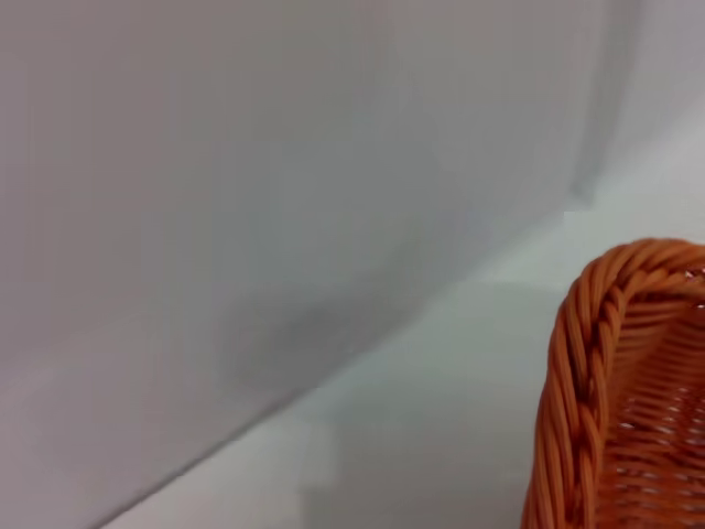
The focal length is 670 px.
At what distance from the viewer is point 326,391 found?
361 mm

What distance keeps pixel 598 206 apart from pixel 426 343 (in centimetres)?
13.0

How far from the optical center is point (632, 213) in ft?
1.269

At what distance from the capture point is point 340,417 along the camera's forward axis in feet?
1.158

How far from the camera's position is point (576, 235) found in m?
0.383

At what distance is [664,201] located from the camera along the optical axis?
388 mm

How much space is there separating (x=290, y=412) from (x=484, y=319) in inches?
4.59

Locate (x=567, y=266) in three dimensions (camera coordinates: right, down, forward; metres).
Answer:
(0.123, -0.001, 0.373)

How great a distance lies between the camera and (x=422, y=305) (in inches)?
14.76

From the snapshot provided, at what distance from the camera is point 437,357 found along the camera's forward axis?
1.186 ft

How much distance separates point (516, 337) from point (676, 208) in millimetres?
123

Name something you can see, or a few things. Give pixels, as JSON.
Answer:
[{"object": "orange basket", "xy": [594, 364]}]

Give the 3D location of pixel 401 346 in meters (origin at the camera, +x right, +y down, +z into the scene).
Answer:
(0.031, 0.043, 0.368)

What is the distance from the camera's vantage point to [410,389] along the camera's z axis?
1.165 feet
